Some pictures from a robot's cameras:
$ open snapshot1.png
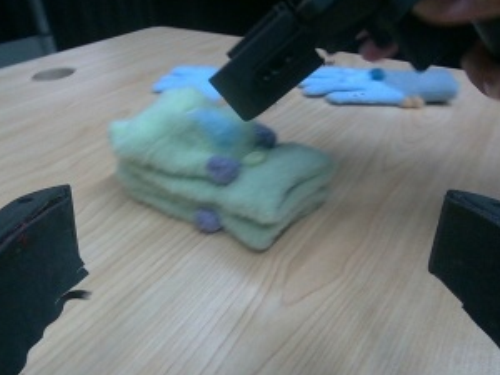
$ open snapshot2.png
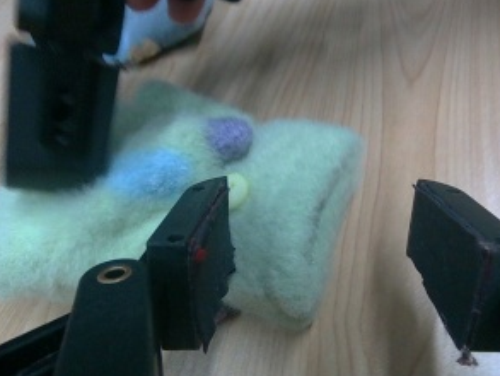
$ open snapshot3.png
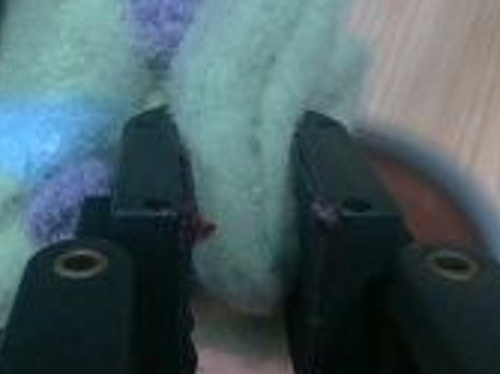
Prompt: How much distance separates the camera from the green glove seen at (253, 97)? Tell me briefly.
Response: Somewhere near 9.0 centimeters.

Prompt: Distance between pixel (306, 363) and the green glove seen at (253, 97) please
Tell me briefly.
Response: I get 3.5 centimeters.

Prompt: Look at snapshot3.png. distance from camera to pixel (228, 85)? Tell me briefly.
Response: About 8.8 centimeters.

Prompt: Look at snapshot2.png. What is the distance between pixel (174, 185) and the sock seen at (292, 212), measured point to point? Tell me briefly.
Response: The distance is about 3.2 centimeters.

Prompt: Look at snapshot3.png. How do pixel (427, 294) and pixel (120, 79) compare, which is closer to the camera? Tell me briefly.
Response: Pixel (427, 294) is closer.

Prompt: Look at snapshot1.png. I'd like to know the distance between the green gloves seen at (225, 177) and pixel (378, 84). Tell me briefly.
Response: 22.7 centimeters or so.

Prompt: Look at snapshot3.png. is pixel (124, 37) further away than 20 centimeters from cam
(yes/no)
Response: No

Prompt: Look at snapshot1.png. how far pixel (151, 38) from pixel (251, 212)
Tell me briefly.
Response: Looks like 47.2 centimeters.

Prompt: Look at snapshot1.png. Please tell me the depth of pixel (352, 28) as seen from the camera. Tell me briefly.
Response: 13.9 centimeters or so.

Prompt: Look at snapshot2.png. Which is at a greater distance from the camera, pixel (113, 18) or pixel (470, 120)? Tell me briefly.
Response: Pixel (470, 120) is further away.

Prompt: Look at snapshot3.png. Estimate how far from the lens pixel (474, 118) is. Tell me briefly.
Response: Pixel (474, 118) sits about 24.1 centimeters away.

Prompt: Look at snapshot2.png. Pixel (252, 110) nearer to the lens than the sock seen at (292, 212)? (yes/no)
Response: No

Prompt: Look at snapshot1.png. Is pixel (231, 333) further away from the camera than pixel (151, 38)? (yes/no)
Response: No

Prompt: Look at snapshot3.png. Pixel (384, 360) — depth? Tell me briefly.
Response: That's 8.0 centimeters.

